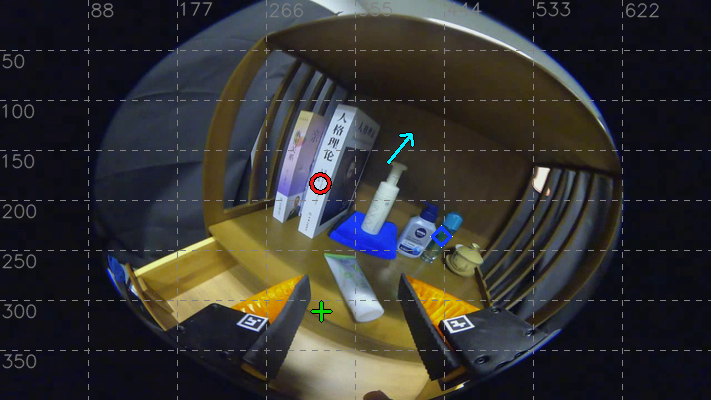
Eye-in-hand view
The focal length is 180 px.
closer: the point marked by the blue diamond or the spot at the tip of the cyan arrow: The point marked by the blue diamond
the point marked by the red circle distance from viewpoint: 29 cm
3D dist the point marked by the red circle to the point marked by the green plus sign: 22 cm
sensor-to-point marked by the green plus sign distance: 19 cm
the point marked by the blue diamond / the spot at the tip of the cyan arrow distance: 27 cm
